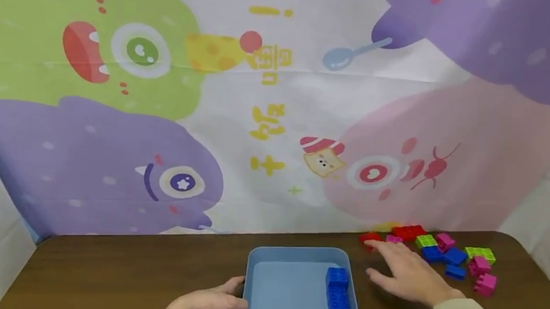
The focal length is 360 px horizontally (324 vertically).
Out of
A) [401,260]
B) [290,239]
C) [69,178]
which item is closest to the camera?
[401,260]

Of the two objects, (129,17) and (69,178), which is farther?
(69,178)

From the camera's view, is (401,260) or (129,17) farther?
(401,260)

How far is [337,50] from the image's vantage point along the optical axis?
50.0 centimetres

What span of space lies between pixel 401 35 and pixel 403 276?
385 millimetres

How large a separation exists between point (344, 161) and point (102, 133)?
39.6cm

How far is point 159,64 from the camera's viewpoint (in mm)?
523

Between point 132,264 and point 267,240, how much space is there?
0.273 metres

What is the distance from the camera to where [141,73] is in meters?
0.529

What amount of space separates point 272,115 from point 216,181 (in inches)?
7.38

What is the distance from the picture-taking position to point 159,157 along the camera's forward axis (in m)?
0.617

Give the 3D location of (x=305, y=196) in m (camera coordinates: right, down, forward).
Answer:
(0.056, 0.087, 0.656)

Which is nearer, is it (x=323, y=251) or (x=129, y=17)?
(x=129, y=17)

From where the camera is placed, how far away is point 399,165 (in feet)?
1.983

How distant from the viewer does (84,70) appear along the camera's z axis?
1.688 ft

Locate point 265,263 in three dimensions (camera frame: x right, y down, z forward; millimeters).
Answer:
(-19, 230, 659)

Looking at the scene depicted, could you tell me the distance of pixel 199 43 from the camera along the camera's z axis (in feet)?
1.592

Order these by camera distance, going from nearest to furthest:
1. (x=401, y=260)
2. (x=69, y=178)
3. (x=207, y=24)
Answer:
1. (x=207, y=24)
2. (x=401, y=260)
3. (x=69, y=178)

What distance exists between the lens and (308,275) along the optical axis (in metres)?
0.633

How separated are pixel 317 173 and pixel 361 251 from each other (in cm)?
25.9

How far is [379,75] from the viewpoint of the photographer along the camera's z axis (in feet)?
1.690

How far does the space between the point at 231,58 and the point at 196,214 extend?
36.4cm

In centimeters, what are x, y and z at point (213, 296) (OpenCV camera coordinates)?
(-8.8, 22.6, 49.2)
